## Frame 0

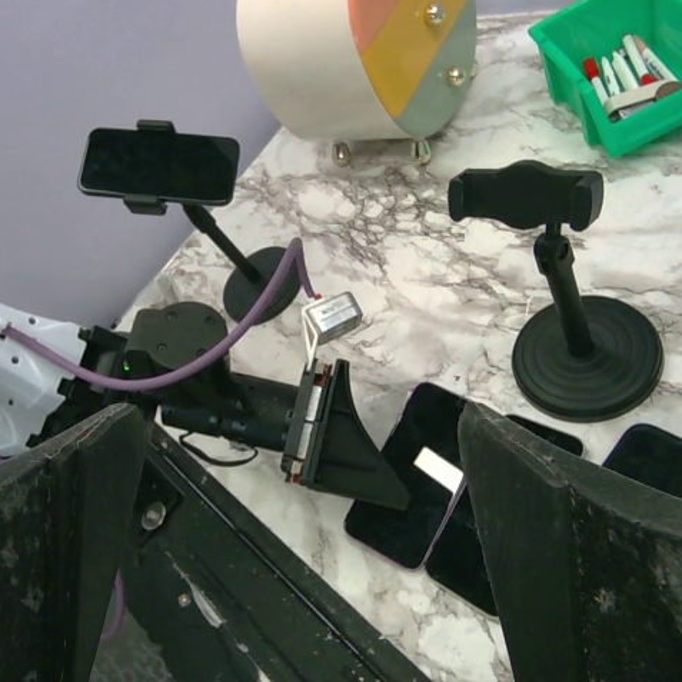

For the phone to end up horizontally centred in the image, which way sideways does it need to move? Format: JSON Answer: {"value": "right"}
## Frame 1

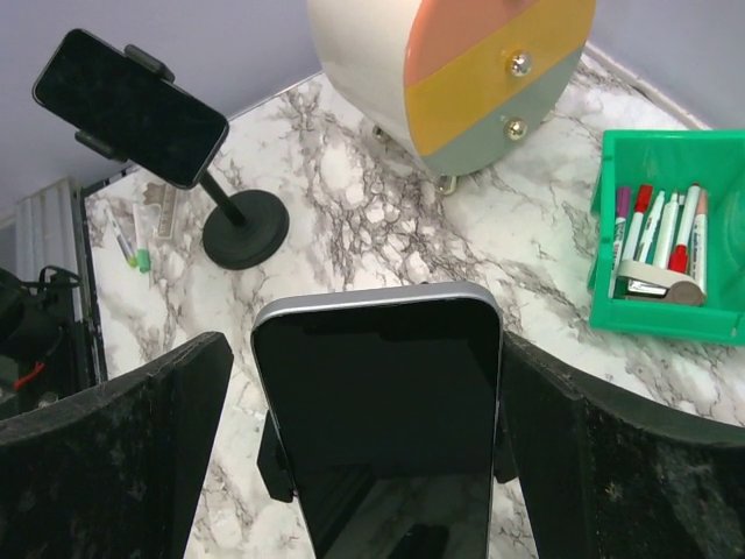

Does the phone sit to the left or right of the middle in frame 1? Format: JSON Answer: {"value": "left"}
